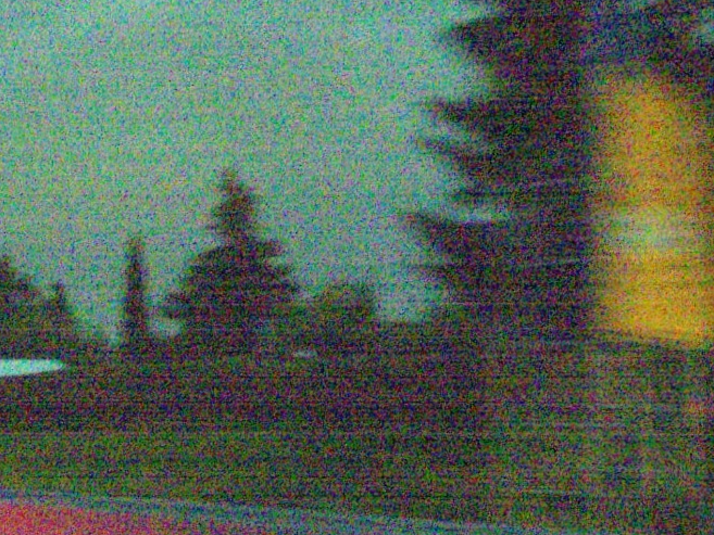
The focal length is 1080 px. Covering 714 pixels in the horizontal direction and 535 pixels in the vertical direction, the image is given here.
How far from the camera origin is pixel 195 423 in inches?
1093

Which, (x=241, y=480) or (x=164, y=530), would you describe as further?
(x=241, y=480)

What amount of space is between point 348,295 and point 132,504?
14601mm

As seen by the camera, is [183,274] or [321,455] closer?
[321,455]

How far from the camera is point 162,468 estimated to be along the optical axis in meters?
21.1

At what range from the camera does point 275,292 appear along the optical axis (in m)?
45.4

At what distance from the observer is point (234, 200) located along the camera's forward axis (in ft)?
147

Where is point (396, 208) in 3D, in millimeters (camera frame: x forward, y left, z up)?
(25728, -808, 1290)

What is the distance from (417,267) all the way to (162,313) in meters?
20.6

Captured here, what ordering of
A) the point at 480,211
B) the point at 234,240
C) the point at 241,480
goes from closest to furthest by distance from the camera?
the point at 241,480 < the point at 480,211 < the point at 234,240

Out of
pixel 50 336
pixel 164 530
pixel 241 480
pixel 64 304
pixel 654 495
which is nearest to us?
pixel 654 495

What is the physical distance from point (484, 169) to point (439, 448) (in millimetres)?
8486

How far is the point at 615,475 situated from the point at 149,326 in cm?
2999

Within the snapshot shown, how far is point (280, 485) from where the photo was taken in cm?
1840

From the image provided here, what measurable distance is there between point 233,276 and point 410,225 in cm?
1817

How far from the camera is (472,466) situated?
17.8 m

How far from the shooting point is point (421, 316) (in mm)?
42678

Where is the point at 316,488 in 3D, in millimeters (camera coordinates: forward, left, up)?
(17890, 676, -3569)

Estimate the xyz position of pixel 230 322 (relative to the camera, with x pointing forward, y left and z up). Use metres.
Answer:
(41.96, 4.91, -2.04)

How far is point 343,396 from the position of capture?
25645 mm

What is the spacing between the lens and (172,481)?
67.3ft

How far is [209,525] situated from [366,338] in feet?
45.5

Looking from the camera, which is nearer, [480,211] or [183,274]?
[480,211]
